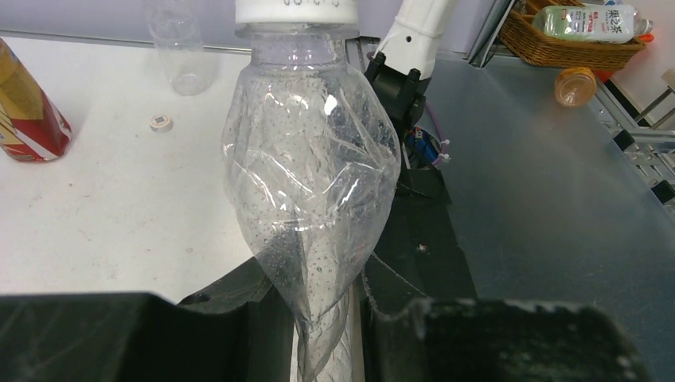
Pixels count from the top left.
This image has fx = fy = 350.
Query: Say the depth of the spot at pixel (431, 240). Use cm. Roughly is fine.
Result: 45 centimeters, roughly.
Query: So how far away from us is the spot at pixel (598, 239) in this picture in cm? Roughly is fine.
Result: The camera is 50 centimeters from the spot at pixel (598, 239).
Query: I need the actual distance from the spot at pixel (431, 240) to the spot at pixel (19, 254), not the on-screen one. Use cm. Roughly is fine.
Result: They're about 48 centimeters apart.
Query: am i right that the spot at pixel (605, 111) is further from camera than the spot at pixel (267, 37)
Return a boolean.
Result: True
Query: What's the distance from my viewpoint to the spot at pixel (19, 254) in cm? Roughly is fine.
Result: Estimated at 37 centimeters.
